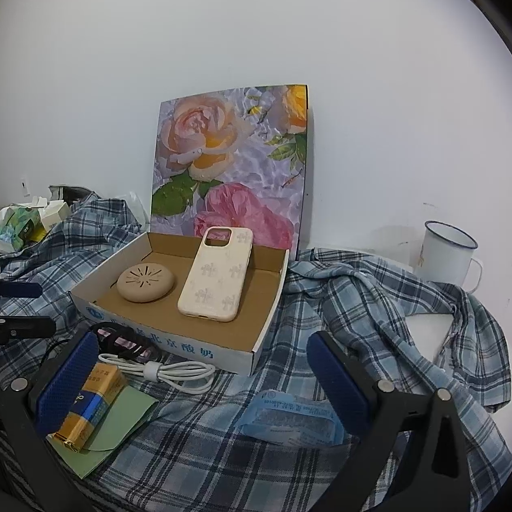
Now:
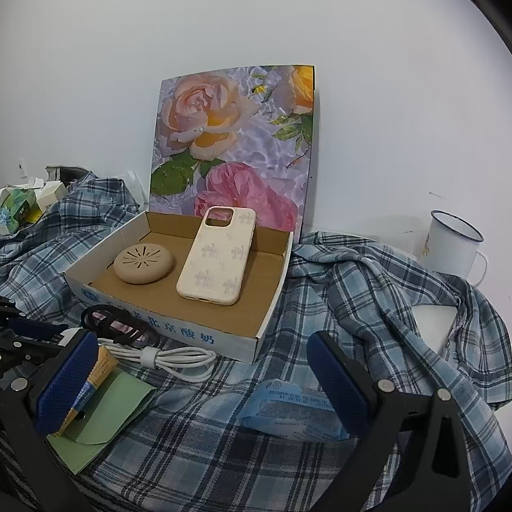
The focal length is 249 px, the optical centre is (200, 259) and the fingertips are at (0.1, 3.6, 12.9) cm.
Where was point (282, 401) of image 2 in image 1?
[276, 410]
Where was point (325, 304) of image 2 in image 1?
[320, 318]
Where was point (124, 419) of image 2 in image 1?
[129, 429]
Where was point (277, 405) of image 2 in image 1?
[272, 413]
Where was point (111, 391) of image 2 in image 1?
[117, 403]
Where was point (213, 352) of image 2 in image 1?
[212, 366]
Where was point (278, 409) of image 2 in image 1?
[273, 417]
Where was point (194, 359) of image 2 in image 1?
[194, 372]
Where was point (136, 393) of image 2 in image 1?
[141, 405]
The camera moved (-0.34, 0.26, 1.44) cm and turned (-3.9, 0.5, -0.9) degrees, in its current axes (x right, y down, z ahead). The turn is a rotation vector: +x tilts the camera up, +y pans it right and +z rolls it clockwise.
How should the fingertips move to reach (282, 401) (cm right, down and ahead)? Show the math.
Same point in image 1: (276, 410)
Lens distortion: large, but it has little effect on this depth
Without the rotation = (276, 410) rotated by (3.9, -0.5, 0.9) degrees = (269, 388)
Shift in x = 269 - 282 = -13 px
Pixels from centre = 269 - 200 = 69 px
Depth = (focal length * move right - pixels from centre * move ahead) / shift = (249 * (-0.34) - 69 * 1.44) / (-13) = (-84.66 - 99.36) / (-13) = -184.02 / (-13) = 14.2 cm
Right of the camera: about 5.5 cm
Down from the camera: about 9.6 cm
From the fingertips = (right, down, depth) - fingertips = (5.5, 9.6, 14.2) - (0.1, 3.6, 12.9) = (5.4, 6.0, 1.3) cm
If I closed now, would that point be between the fingertips? no
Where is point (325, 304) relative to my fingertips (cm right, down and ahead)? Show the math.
Same point in image 1: (320, 318)
Lens distortion: large, but it has little effect on this depth
Without the rotation = (320, 318) rotated by (3.9, -0.5, 0.9) degrees = (315, 302)
Shift in x = 315 - 325 = -10 px
Pixels from centre = 315 - 200 = 115 px
Depth = (focal length * move right - pixels from centre * move ahead) / shift = (249 * (-0.34) - 115 * 1.44) / (-10) = (-84.66 - 165.6) / (-10) = -250.26 / (-10) = 25.0 cm
Right of the camera: about 13.8 cm
Down from the camera: about 5.0 cm
From the fingertips = (right, down, depth) - fingertips = (13.8, 5.0, 25.0) - (0.1, 3.6, 12.9) = (13.7, 1.4, 12.1) cm
If I closed now, would that point be between the fingertips? no
